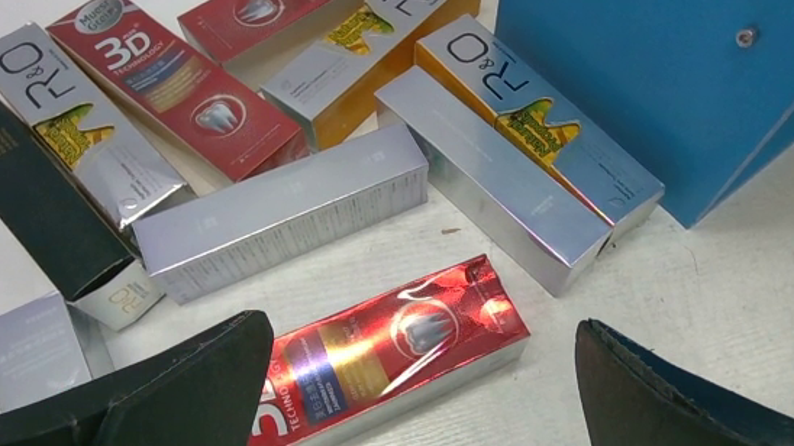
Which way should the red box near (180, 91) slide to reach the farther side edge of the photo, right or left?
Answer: right
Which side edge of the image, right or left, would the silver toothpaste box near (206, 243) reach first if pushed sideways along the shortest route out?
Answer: left
